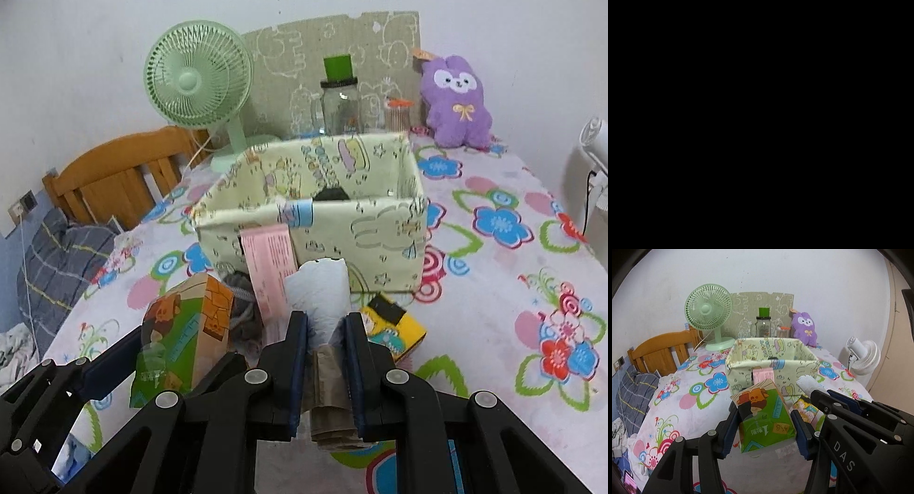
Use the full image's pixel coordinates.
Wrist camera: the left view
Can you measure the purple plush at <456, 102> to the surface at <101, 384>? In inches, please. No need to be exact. About 24 inches
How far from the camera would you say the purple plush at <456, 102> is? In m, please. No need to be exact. About 0.44 metres
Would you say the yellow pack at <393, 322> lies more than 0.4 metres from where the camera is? Nope
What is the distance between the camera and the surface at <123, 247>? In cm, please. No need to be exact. About 43 centimetres
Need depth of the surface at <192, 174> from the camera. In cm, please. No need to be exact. About 62 centimetres
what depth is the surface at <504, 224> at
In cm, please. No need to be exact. About 29 centimetres
